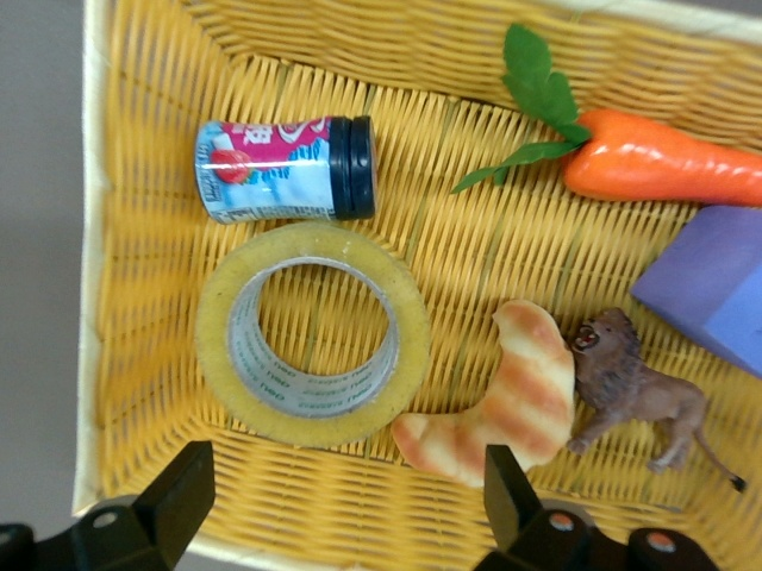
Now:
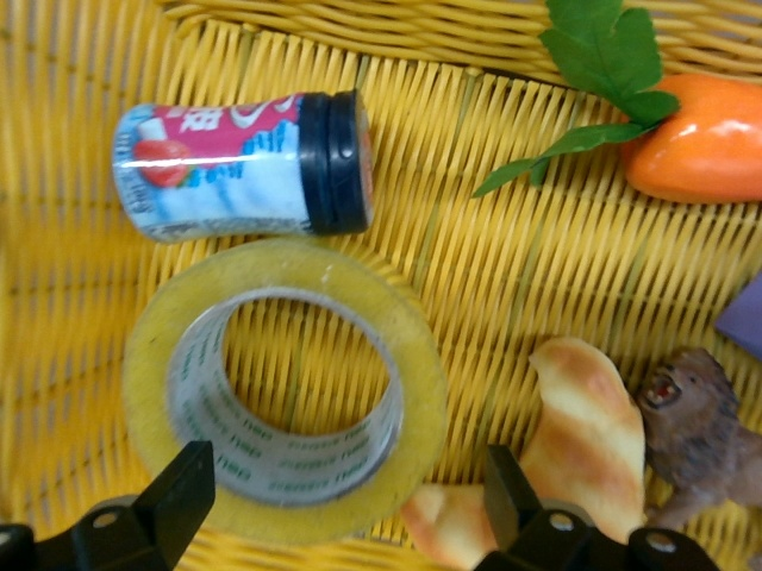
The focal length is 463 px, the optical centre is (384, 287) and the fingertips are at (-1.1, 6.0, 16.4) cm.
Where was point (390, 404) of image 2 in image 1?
[388, 345]
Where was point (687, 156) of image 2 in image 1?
[602, 168]
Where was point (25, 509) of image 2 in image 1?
[113, 423]
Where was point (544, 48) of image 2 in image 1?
[504, 85]
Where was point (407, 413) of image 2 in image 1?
[402, 348]
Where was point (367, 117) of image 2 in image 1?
[374, 131]
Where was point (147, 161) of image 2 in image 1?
[220, 164]
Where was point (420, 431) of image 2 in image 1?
[411, 362]
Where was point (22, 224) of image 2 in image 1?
[123, 208]
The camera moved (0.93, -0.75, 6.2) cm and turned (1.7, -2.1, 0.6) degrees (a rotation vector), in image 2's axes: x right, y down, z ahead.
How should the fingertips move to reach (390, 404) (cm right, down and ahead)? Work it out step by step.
In image 1: (388, 345)
Lens distortion: small
With the camera's turn undone = (388, 345) rotated by (-1.7, 2.1, -0.6) degrees = (406, 359)
Shift in y = 359 - 404 = -45 px
Pixels from centre = 359 - 287 = 72 px
Depth = (focal length × move down - pixels from centre × move ahead) / shift = (463 × (-0.75) - 72 × 6.2) / (-45) = (-347.25 - 446.4) / (-45) = -793.65 / (-45) = 17.6 cm
Right of the camera = (x - centre x) × depth / focal length = (390 - 384) × 17.6 / 463 = 0.2 cm
Down from the camera = (y - centre y) × depth / focal length = (404 - 287) × 17.6 / 463 = 4.4 cm
Offset = (right, down, depth) - fingertips = (0.2, 4.4, 17.6) - (-1.1, 6.0, 16.4) = (1.3, -1.6, 1.2) cm
Is that point where the fingertips would close? maybe
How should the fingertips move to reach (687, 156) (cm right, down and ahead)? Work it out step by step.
In image 1: (602, 168)
Lens distortion: small
With the camera's turn undone = (602, 168) rotated by (-1.7, 2.1, -0.6) degrees = (620, 178)
Shift in x = 620 - 687 = -67 px
Pixels from centre = 620 - 384 = 236 px
Depth = (focal length × move right - pixels from centre × move ahead) / shift = (463 × 0.93 - 236 × 6.2) / (-67) = (430.59 - 1463.2) / (-67) = -1032.61 / (-67) = 15.4 cm
Right of the camera = (x - centre x) × depth / focal length = (687 - 384) × 15.4 / 463 = 10.1 cm
Down from the camera = (y - centre y) × depth / focal length = (156 - 287) × 15.4 / 463 = -4.4 cm
Offset = (right, down, depth) - fingertips = (10.1, -4.4, 15.4) - (-1.1, 6.0, 16.4) = (11.2, -10.4, -1.0) cm
Is that point where the fingertips would close? no
